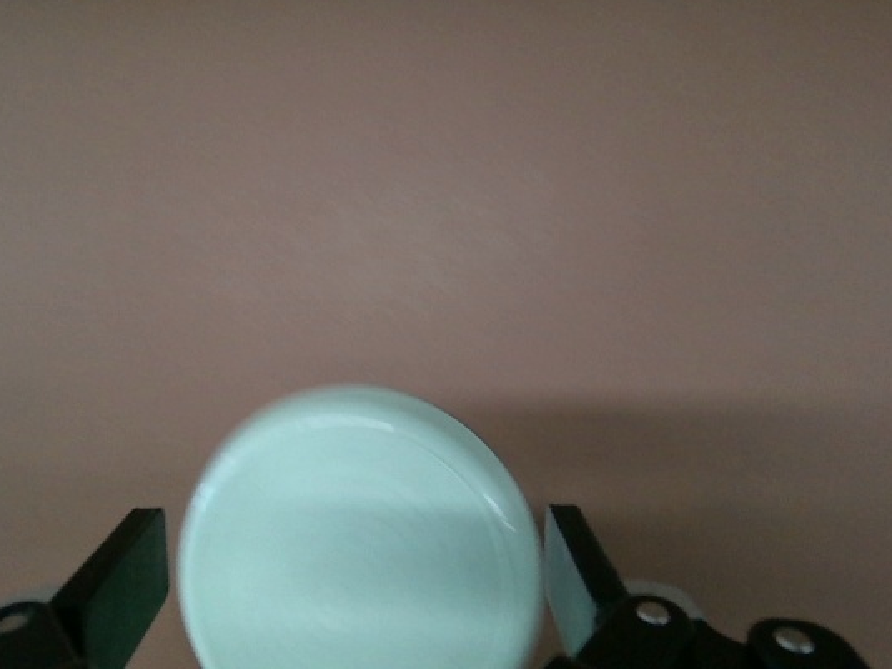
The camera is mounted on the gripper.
- the mint-green plate at [360, 535] separation from fingertips: 0.14 meters.
